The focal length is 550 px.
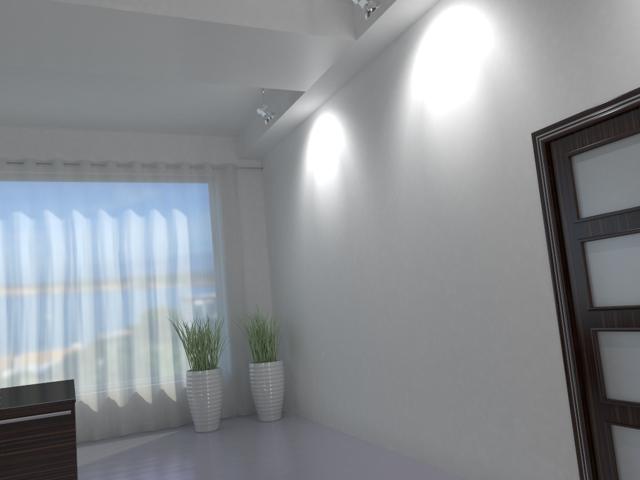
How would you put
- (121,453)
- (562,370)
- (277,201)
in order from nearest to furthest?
(562,370) → (121,453) → (277,201)

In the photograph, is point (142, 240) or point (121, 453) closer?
point (121, 453)

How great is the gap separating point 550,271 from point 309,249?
326cm

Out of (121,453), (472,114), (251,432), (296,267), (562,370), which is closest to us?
(562,370)

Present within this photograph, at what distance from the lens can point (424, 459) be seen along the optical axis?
412 cm

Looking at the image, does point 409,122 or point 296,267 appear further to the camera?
point 296,267

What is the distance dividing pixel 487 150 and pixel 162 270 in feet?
14.3

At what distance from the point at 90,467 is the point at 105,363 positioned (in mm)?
1486

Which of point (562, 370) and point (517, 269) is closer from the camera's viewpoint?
point (562, 370)

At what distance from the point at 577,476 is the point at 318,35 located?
129 inches

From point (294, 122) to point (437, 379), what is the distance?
10.6ft

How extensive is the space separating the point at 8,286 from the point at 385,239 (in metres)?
4.08

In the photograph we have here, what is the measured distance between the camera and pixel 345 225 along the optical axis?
514 cm

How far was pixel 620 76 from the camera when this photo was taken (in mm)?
2575

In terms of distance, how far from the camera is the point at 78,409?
5994 millimetres

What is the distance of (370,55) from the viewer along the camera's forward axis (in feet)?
14.8

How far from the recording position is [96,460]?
5123 mm

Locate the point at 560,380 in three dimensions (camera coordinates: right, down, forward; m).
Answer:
(1.28, 0.75, 2.94)

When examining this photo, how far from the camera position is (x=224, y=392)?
21.6 ft

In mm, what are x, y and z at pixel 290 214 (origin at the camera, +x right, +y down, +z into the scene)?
(-343, -293, 6410)

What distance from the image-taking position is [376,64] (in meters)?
4.55

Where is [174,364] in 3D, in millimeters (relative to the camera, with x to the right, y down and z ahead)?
(-1681, 1437, 6386)

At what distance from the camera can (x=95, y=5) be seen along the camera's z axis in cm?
347
